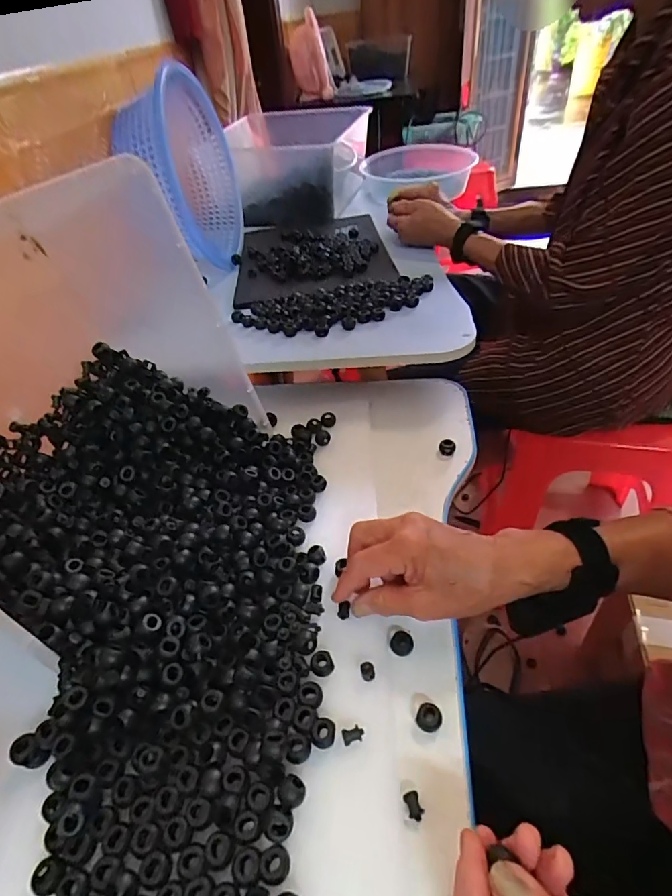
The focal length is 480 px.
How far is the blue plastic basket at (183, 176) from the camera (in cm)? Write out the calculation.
Opposite edges: (116, 112), (235, 263)
Real span ≈ 30.8 cm
Apparent span = √((235 - 116)² + (263 - 112)²) = 192 px
Distance = focal length · real span / apparent span = 480 · 30.8 / 192 = 77.0 cm
